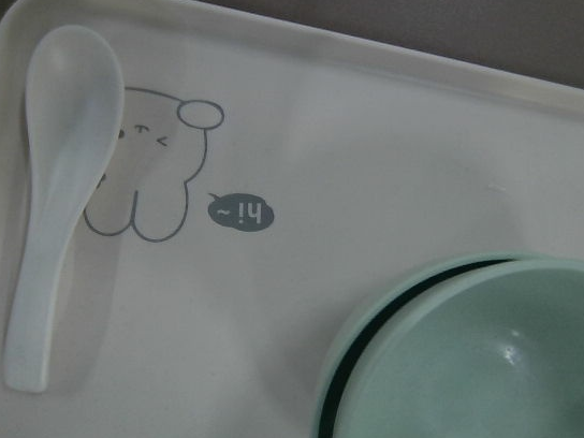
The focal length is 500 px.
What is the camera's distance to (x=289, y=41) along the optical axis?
210 millimetres

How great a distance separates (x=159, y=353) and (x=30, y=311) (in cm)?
5.5

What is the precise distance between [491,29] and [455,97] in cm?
3.5

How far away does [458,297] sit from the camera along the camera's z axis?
18.7cm

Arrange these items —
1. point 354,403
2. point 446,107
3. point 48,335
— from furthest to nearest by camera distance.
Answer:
1. point 446,107
2. point 48,335
3. point 354,403

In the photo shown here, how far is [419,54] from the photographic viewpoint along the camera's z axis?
0.21 m

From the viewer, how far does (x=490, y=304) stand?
190mm

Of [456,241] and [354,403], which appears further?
[456,241]

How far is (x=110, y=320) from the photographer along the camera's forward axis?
0.706ft

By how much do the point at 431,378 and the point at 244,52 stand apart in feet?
0.50

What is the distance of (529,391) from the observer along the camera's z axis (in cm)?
19.9

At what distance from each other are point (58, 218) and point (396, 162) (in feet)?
0.47

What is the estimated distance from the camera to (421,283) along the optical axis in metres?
0.21

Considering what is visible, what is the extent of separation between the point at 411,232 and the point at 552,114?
0.09 metres

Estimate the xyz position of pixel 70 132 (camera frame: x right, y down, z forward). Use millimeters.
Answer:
(-86, -34, 195)

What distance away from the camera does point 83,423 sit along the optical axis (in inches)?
8.60

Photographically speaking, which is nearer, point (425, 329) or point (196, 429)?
point (425, 329)

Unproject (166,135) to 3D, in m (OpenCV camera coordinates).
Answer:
(-0.052, -0.035, 0.209)

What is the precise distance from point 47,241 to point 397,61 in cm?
16.2

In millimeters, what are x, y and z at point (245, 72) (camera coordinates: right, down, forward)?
(-20, -62, 210)

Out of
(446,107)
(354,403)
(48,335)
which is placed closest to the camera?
(354,403)

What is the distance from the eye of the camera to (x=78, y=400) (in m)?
0.22

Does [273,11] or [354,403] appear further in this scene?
[273,11]
